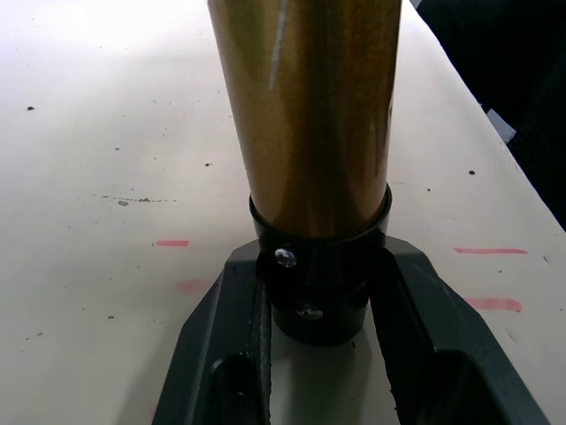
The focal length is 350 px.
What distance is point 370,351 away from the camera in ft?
0.302

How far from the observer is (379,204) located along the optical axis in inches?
2.74

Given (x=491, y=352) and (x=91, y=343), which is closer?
(x=491, y=352)

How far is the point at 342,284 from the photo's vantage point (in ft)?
0.245

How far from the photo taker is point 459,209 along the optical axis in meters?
0.126

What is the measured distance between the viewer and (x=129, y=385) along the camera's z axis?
0.086 metres

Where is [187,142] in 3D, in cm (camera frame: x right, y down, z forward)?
(-4.3, -2.9, 15.5)

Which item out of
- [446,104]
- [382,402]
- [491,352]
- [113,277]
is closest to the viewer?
[491,352]

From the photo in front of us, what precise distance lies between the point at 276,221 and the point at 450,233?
0.248 feet

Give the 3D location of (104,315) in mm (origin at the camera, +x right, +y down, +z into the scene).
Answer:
(-51, 30, 99)

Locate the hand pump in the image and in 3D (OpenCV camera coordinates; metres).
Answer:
[306, 132], at (0.003, -0.012, 0.057)

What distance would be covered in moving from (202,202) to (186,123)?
2.11 inches

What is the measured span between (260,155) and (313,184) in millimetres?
11

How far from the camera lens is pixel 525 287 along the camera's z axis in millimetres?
102

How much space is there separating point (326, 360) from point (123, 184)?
0.101 metres

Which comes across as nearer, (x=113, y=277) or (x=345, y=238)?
(x=345, y=238)

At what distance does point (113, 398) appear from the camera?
8.4 centimetres

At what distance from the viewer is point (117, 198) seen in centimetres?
13.3
